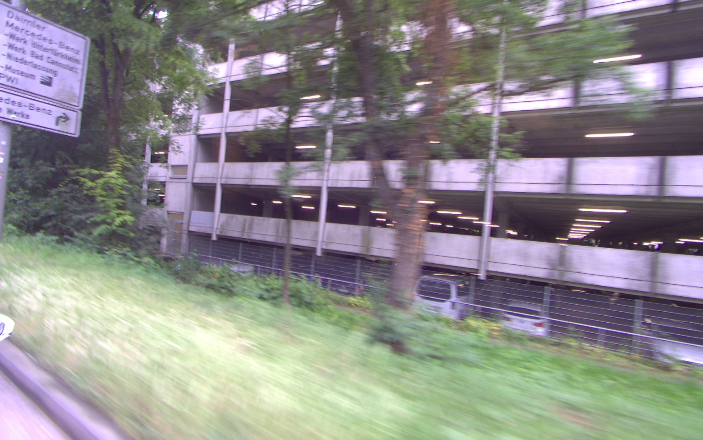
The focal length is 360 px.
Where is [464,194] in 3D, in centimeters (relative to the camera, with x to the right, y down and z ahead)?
(436, -132, 1413)

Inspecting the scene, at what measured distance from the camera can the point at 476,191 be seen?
13694 millimetres

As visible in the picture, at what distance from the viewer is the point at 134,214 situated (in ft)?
32.8

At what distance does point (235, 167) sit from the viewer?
2040 cm

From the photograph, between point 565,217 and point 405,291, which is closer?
point 405,291

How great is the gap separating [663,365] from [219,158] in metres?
23.8

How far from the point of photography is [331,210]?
3136 centimetres

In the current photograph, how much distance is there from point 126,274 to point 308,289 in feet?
25.1

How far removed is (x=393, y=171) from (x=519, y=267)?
6.20 m

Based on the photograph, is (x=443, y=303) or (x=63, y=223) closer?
(x=63, y=223)

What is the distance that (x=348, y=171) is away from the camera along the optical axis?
16637mm

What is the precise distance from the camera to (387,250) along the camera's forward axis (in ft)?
50.8

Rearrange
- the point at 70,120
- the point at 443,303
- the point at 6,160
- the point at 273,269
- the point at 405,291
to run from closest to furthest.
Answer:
the point at 405,291, the point at 70,120, the point at 6,160, the point at 443,303, the point at 273,269

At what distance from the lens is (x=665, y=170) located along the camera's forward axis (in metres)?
11.0

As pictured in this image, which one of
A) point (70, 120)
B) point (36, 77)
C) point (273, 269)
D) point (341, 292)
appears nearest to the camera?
point (36, 77)

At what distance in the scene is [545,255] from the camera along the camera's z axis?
12528 mm

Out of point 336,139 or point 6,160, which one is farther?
point 6,160

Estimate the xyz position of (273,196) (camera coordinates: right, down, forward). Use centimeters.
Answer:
(-543, -220, 2463)

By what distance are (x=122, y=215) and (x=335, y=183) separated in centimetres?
930

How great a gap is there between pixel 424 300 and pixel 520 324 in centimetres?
366

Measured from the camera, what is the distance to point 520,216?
1967cm

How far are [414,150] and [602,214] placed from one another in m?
14.2

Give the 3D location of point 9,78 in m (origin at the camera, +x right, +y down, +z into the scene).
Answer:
(-6.91, -2.93, 7.26)
